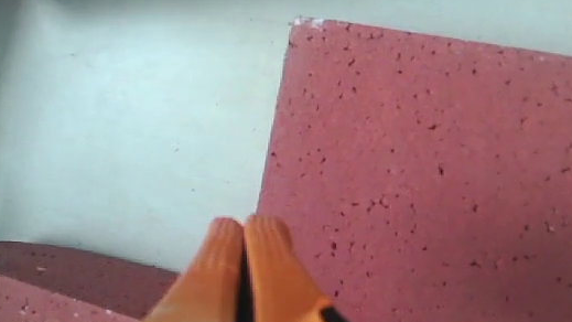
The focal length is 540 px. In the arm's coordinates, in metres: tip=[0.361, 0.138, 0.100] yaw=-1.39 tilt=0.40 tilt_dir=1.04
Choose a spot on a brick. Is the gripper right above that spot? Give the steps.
Brick: pixel (434, 165)
Spot straight below the gripper: (303, 189)
Offset right in the picture ≈ 0.041 m
Offset up in the picture ≈ 0.012 m
Picture right, in the arm's axes = (cos(yaw), sin(yaw)) = (cos(-1.39), sin(-1.39)) = (0.180, -0.984)
Picture up, in the arm's axes = (-sin(yaw), cos(yaw)) = (0.984, 0.180)
Move = offset right × picture right + offset up × picture up = 0.041 × (0.180, -0.984) + 0.012 × (0.984, 0.180) = (0.019, -0.038) m
New position = tip + move = (0.361, 0.138) + (0.019, -0.038) = (0.380, 0.100) m
Distance to move = √(0.019² + (-0.038)²) = 0.042 m
Lined up (within 0.02 m)? 0.042 ≥ 0.02, so no
